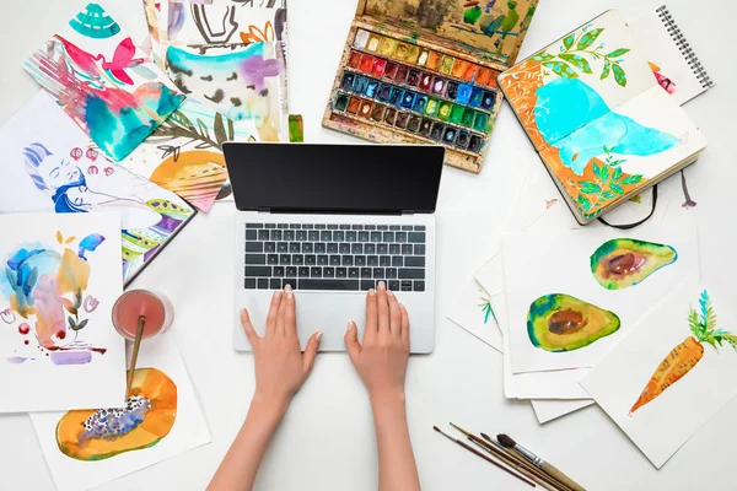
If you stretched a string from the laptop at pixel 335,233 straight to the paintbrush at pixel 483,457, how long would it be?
1.3 ft
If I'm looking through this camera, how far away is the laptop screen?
5.1 ft
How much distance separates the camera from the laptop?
5.2 ft
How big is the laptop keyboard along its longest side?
0.9 ft
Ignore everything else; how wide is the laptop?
1.0 ft
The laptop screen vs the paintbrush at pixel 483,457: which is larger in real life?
the laptop screen
